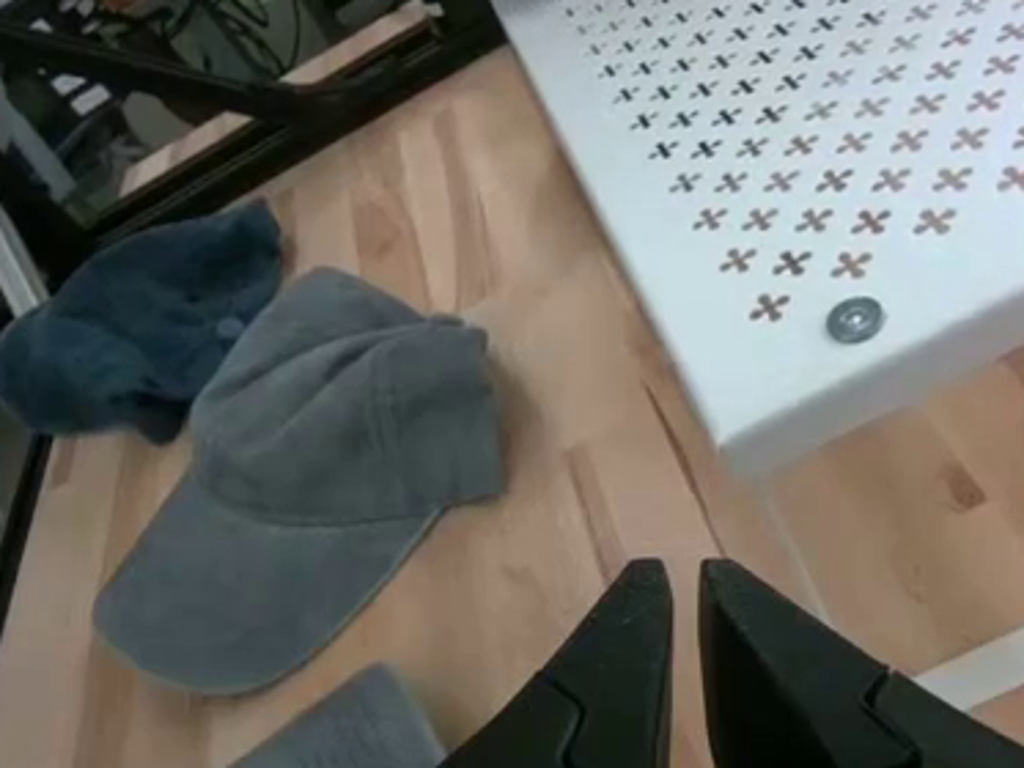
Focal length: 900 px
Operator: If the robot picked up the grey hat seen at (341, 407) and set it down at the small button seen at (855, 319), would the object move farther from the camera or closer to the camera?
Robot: closer
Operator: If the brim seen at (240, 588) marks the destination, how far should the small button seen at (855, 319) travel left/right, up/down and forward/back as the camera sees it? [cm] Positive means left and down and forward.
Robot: [19.4, 7.8, 22.8]
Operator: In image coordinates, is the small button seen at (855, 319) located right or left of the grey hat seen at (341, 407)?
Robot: right
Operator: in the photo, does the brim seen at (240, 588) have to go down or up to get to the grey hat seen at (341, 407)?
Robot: up
